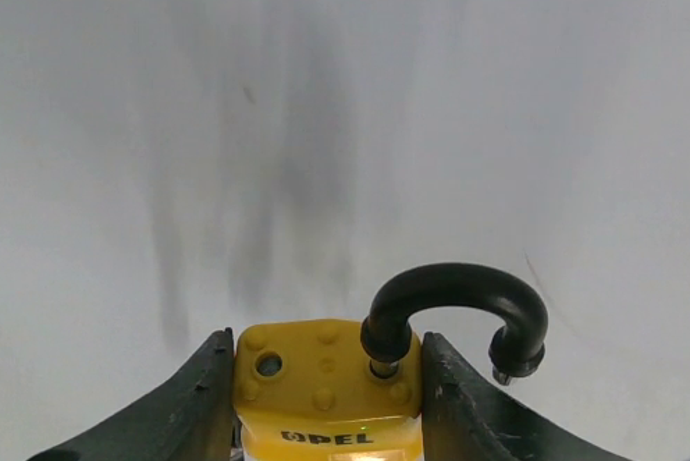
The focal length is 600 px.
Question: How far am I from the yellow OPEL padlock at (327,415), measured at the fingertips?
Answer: About 0.8 in.

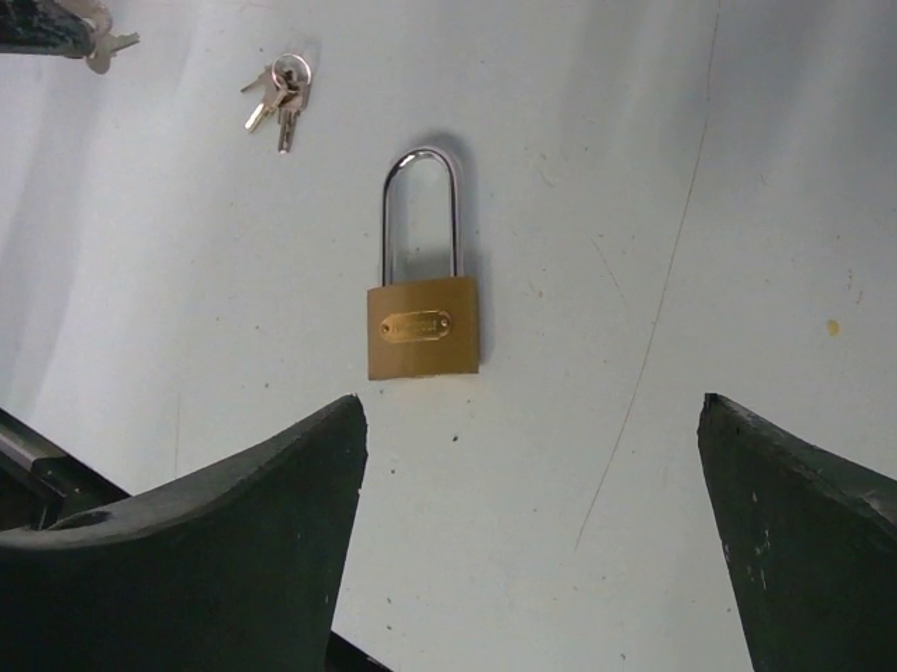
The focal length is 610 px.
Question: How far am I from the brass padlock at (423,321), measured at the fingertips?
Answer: About 5.5 in.

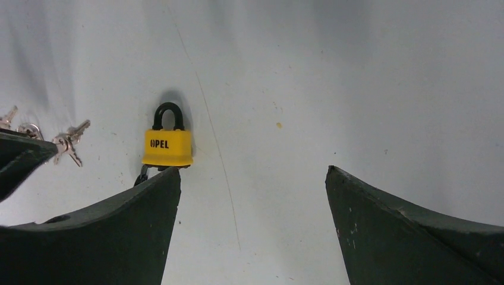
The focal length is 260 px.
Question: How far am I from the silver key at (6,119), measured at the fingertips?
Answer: About 14.4 in.

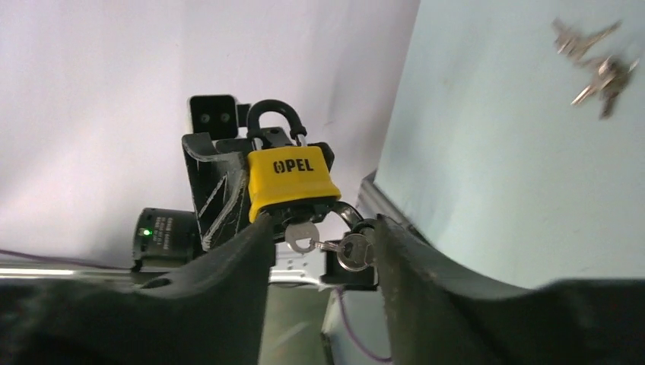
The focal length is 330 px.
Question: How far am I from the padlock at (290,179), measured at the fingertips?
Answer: About 1.4 in.

